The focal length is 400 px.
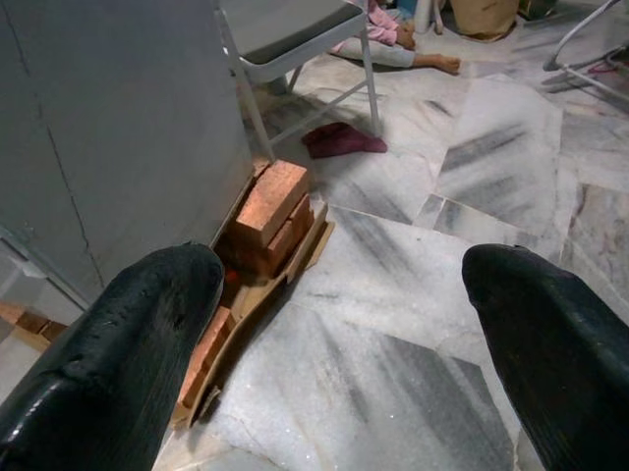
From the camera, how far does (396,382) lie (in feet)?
2.610

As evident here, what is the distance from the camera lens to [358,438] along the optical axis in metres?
0.740

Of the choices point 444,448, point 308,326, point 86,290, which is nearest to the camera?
point 86,290

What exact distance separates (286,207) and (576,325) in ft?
2.665

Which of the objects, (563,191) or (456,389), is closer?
(456,389)

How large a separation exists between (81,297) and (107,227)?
0.308ft

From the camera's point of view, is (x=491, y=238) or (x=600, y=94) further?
(x=600, y=94)

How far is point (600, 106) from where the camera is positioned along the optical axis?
4.127ft

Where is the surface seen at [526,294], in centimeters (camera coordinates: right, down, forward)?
(4.0, 1.2, 7.5)

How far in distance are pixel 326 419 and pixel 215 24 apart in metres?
0.736

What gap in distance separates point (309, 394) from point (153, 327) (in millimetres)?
787

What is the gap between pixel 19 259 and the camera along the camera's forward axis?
44.0 cm

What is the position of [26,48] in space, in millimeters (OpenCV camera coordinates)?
(-275, -175, 380)

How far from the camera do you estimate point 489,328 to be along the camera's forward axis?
0.301 ft

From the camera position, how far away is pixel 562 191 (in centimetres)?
105.6

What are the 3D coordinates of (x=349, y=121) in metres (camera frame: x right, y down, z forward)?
(0.114, -0.356, 1.285)

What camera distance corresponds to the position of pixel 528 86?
1.346 meters

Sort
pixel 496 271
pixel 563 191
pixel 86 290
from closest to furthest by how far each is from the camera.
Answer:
pixel 496 271, pixel 86 290, pixel 563 191

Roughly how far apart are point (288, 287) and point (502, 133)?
2.680 ft

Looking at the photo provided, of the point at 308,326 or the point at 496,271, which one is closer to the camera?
the point at 496,271

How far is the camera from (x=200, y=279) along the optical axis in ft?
0.289

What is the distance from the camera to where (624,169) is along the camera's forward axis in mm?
1090
